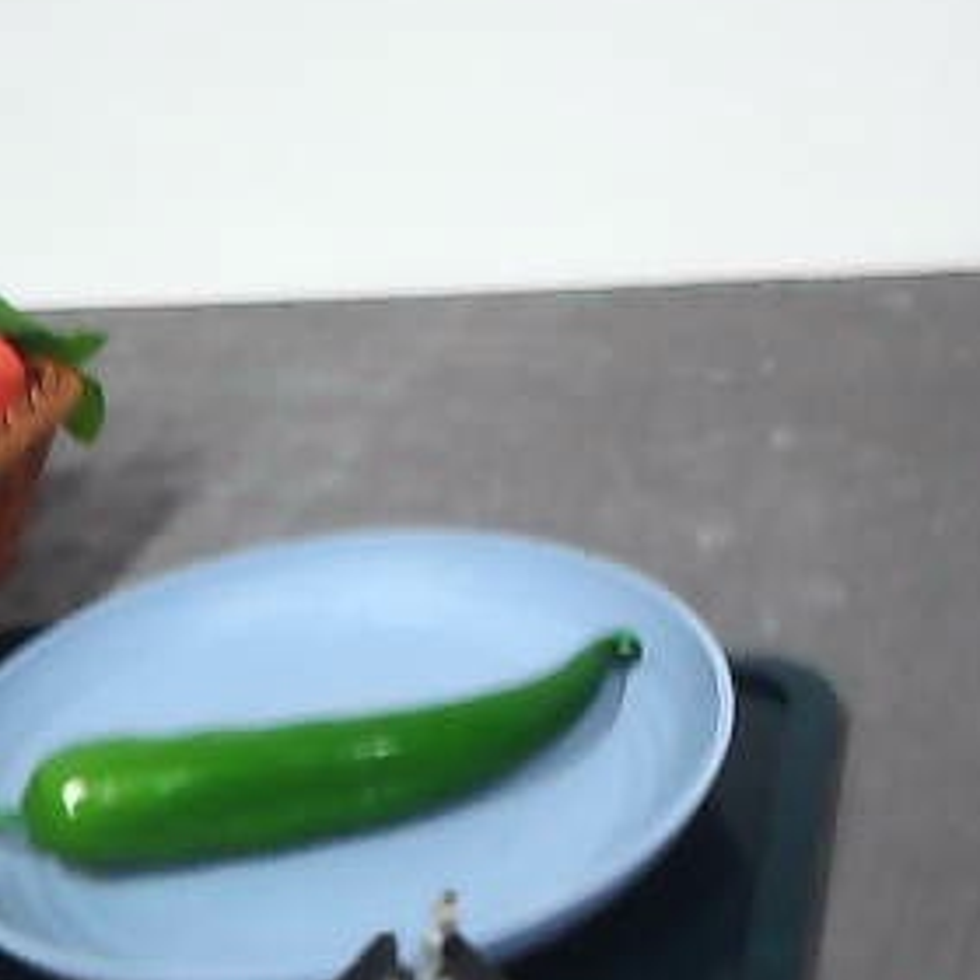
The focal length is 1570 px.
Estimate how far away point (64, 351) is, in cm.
54.8
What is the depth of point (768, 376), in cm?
62.2
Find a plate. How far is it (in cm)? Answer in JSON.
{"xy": [288, 624], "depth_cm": 45.6}
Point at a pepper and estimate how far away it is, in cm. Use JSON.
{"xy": [323, 768], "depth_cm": 36.8}
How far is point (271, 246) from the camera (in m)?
0.785
